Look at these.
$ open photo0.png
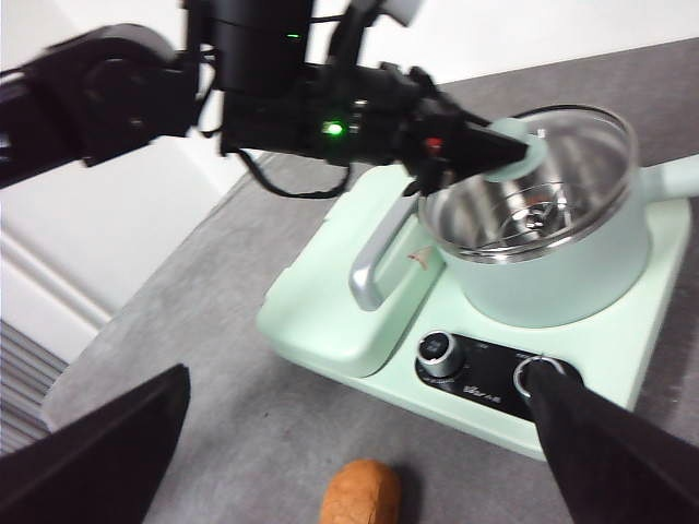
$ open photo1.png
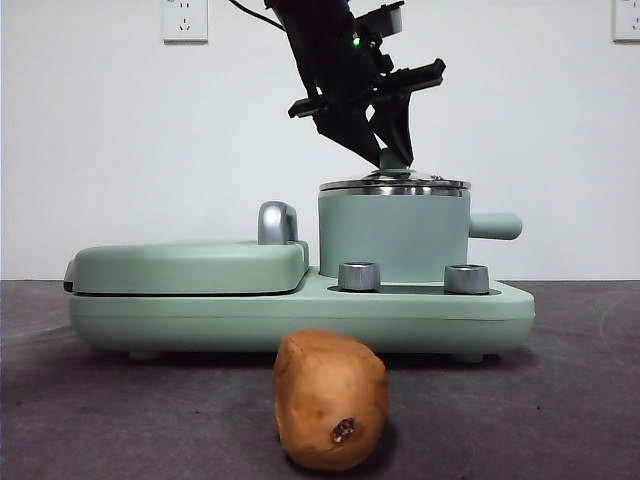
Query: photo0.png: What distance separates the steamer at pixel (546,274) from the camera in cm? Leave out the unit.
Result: 34.1
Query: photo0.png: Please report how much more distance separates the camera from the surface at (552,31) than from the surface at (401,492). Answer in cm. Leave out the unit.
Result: 29.3
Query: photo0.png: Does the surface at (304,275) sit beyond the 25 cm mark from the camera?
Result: Yes
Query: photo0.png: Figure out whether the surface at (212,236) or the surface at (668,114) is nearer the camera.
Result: surface at (668,114)
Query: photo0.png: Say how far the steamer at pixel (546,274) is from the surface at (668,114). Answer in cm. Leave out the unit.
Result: 34.3
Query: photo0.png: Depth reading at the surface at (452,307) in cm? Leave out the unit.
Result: 44.6
